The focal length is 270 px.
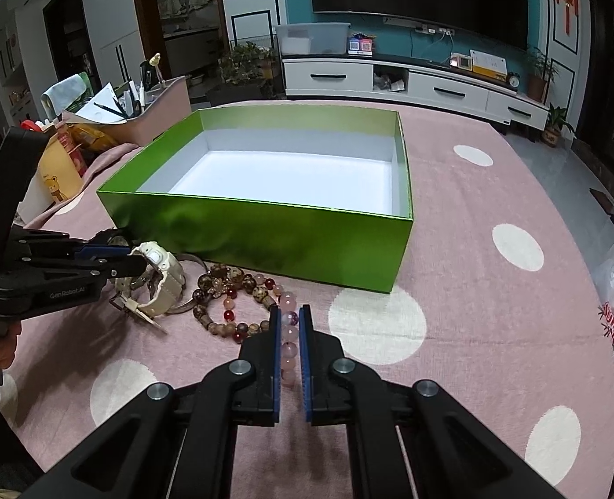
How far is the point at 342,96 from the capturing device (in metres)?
1.625

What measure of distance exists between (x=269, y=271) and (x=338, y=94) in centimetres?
176.5

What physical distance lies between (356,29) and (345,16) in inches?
5.28

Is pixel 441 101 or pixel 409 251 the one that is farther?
pixel 441 101

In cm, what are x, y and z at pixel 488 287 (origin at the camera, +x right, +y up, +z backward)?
(15.8, -3.3, -19.5)

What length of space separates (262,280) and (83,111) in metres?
0.634

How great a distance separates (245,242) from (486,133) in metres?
0.516

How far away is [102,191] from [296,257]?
0.198 m

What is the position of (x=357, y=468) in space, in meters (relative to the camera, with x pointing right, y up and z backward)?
(0.011, -0.046, -0.042)

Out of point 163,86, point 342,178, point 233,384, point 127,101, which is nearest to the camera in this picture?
point 233,384

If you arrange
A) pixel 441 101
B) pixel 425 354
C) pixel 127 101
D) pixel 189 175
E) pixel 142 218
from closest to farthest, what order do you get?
pixel 425 354
pixel 142 218
pixel 189 175
pixel 127 101
pixel 441 101

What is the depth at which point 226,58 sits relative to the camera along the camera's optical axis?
5.083 feet

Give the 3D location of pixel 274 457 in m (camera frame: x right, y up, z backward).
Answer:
(-0.017, -0.123, -0.124)

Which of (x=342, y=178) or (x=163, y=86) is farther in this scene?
(x=163, y=86)

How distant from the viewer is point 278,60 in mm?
1629

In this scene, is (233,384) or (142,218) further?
(142,218)

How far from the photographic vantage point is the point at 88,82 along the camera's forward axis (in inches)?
17.68

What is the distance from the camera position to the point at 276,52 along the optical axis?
1601 mm

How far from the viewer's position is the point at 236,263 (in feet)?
0.726

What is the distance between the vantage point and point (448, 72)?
130.0 cm

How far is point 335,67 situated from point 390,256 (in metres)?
1.756

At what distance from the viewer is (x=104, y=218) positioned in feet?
0.947

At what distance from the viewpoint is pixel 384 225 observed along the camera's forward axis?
0.150m
